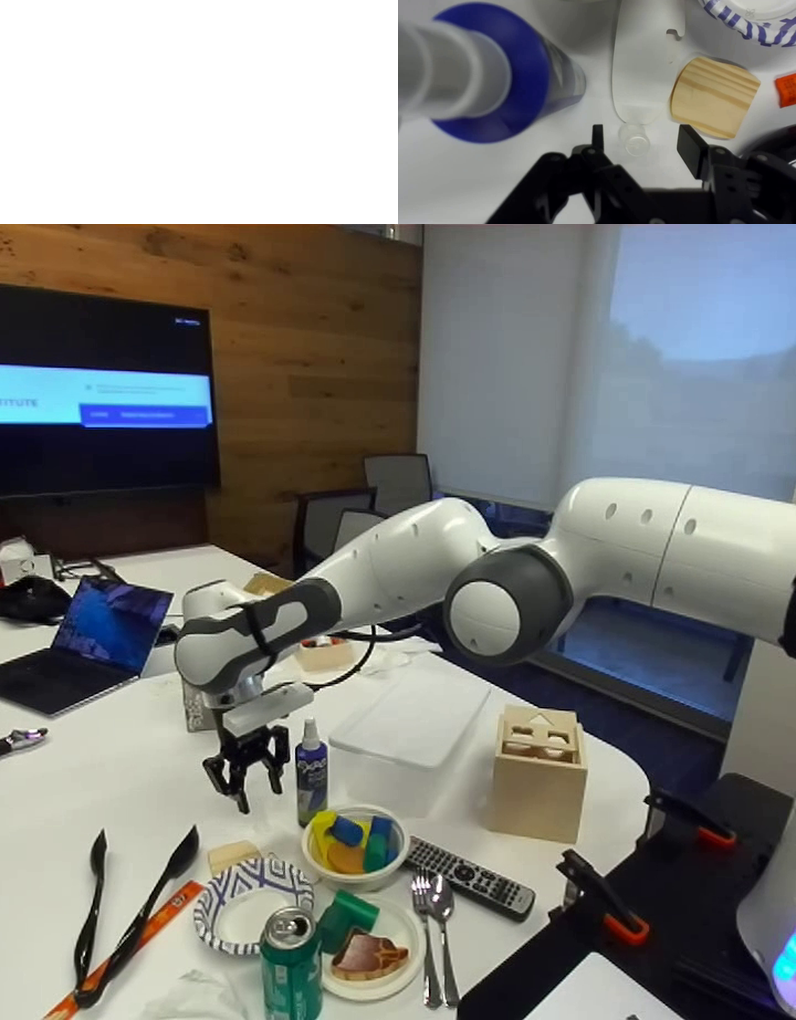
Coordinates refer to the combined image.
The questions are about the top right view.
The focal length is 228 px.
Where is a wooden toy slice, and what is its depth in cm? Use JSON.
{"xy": [715, 98], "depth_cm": 21.0}
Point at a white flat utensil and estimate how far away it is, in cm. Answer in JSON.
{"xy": [647, 68], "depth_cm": 21.1}
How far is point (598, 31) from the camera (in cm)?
21.1
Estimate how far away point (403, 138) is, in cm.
23.0
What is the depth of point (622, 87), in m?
0.21
